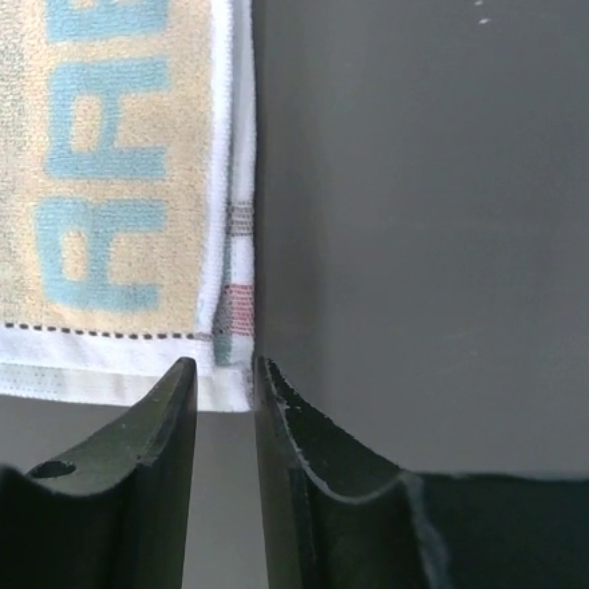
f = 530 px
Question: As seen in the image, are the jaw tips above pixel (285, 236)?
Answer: No.

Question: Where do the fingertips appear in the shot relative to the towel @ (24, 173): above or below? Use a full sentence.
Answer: In the shot, the fingertips are below the towel @ (24, 173).

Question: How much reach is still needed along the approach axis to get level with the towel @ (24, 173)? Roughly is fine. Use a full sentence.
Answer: Only counting the approach direction, the towel @ (24, 173) is forward of the fingertip plane by 0.06m.

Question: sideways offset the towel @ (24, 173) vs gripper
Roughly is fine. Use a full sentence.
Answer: Centering the tool tip on the towel @ (24, 173) calls for a sideways translation of 0.07m left.

